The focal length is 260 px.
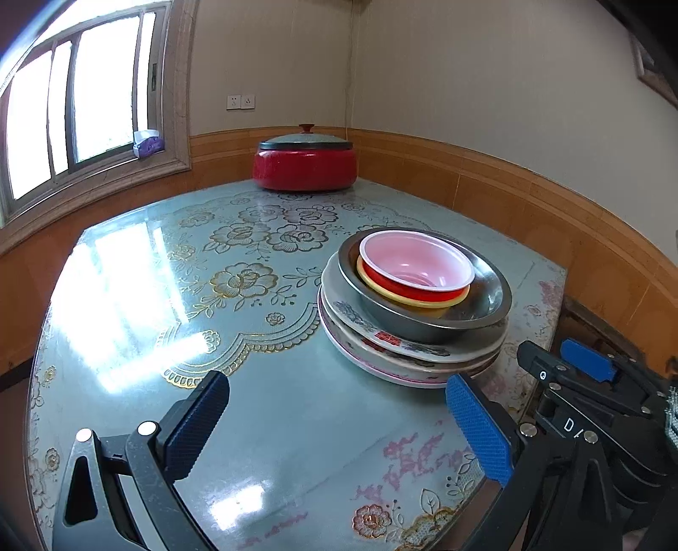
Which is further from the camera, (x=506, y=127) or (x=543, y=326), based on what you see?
(x=506, y=127)

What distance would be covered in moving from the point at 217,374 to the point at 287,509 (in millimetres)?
116

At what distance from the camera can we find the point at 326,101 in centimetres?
141.3

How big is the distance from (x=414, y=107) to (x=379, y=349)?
1591 mm

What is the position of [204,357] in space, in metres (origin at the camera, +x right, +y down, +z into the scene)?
(-0.132, 0.061, 0.230)

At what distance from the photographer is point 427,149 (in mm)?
1284

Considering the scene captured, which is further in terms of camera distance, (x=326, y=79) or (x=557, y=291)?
(x=326, y=79)

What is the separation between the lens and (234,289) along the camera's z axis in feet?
1.05

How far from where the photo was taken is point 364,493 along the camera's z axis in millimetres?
144

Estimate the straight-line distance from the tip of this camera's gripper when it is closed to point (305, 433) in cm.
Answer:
9.2

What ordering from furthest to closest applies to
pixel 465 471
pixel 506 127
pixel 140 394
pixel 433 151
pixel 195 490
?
1. pixel 433 151
2. pixel 506 127
3. pixel 140 394
4. pixel 465 471
5. pixel 195 490

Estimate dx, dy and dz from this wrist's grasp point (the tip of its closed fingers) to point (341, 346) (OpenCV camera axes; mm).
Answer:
(3, 8, 84)

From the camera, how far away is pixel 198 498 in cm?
12.3

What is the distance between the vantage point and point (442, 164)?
4.142 feet

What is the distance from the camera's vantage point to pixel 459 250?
29.0cm

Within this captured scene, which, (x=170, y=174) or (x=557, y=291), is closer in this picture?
(x=557, y=291)

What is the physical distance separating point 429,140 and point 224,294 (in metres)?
1.46

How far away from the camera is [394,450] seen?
17.3cm

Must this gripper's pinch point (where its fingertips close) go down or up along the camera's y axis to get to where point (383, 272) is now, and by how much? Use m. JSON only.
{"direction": "up", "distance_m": 0.054}

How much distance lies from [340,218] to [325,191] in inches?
9.02

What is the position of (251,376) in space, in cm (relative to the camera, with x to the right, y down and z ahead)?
(-7.8, 7.3, 22.0)

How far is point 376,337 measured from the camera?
0.647 feet

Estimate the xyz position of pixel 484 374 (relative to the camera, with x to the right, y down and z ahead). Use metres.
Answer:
(0.154, 0.083, 0.233)

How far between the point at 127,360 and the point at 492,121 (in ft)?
5.09

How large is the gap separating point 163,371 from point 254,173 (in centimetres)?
66.6

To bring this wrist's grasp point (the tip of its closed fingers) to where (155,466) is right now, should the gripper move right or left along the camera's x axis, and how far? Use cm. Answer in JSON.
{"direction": "left", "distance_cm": 5.1}

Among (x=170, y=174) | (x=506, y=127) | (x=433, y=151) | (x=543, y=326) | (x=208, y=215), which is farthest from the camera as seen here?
(x=433, y=151)
